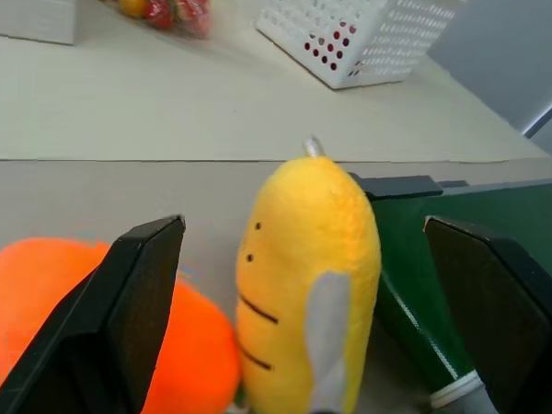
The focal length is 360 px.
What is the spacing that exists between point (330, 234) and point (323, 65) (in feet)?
1.213

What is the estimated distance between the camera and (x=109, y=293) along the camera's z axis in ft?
0.211

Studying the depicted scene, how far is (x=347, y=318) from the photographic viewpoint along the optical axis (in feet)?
0.339

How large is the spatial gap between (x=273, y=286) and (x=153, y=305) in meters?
0.046

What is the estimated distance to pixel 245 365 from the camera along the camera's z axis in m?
0.126

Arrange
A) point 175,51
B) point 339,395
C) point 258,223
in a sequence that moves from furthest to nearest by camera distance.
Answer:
point 175,51
point 258,223
point 339,395

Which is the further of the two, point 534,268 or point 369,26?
point 369,26

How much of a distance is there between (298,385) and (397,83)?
53.2cm

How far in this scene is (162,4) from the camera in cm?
33.5

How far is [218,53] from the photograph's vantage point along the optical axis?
1.238 feet

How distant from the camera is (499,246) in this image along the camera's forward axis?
0.077 meters

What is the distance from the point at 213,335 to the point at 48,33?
0.261 meters

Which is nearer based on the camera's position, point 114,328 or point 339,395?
point 114,328

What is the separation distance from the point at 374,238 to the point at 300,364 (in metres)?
0.045

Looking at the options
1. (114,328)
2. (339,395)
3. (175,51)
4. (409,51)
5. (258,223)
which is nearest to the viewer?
(114,328)

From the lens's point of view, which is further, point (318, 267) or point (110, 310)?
point (318, 267)

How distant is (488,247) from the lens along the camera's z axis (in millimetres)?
77

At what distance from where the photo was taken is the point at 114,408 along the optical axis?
2.61 inches

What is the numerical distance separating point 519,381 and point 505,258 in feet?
0.075

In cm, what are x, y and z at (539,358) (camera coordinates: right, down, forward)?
(4.6, 2.6, 6.3)

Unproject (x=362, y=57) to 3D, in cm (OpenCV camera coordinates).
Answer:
(9.8, -17.1, 41.3)

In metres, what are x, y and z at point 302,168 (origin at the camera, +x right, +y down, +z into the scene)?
(0.009, -0.013, 0.121)

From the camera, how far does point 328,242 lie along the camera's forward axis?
10.7 centimetres
